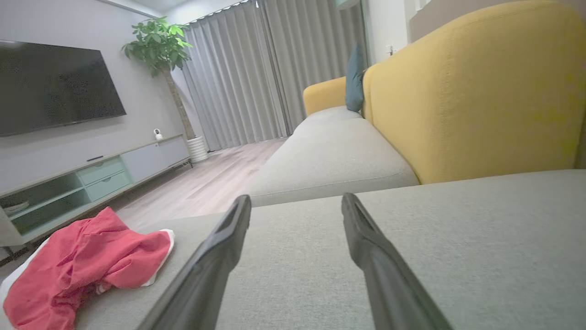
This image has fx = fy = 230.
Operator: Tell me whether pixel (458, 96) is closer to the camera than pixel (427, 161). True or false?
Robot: True
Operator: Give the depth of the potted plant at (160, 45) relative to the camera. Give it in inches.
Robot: 113.4 in
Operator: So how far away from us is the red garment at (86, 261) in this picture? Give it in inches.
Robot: 12.9 in
